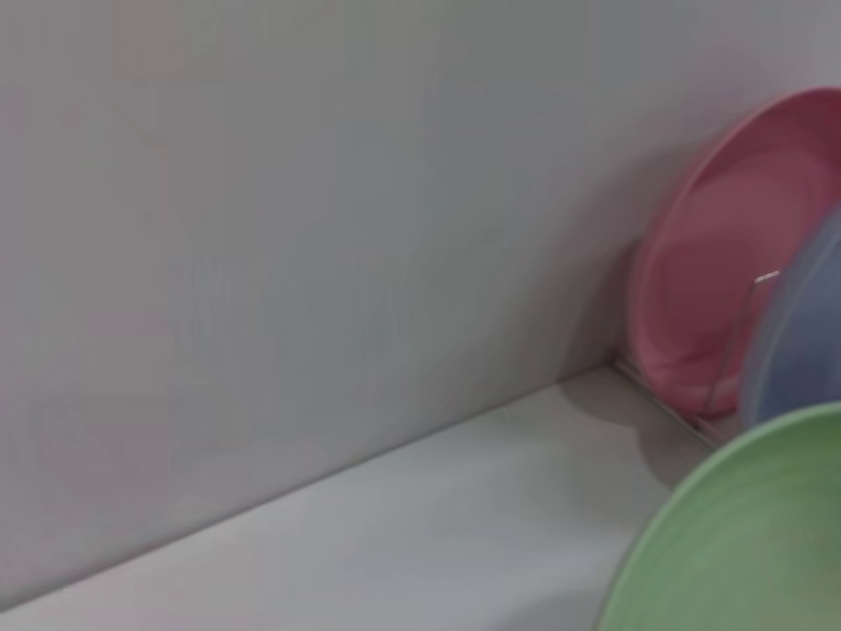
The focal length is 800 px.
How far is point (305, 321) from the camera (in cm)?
39.0
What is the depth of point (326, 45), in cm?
31.4
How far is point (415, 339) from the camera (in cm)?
44.1
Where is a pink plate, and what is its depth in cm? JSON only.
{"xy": [736, 263], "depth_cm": 48.2}
